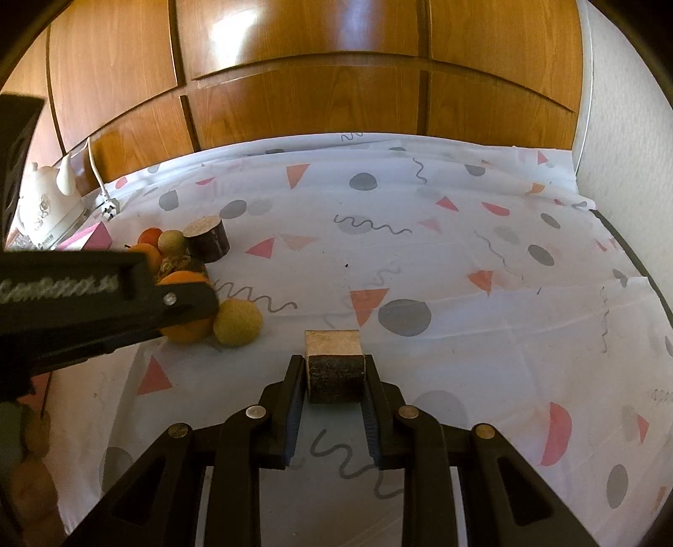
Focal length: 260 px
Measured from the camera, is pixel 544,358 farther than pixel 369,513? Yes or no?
Yes.
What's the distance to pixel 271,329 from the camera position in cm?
I'd estimate 14.3 centimetres.
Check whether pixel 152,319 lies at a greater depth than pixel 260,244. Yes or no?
No.
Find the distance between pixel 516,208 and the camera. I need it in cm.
Pixel 516,208 sits about 23.5 centimetres away.
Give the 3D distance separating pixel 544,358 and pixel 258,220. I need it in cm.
Roughly 25.1 centimetres.
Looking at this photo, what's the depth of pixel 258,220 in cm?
Somewhere near 22.6 centimetres.
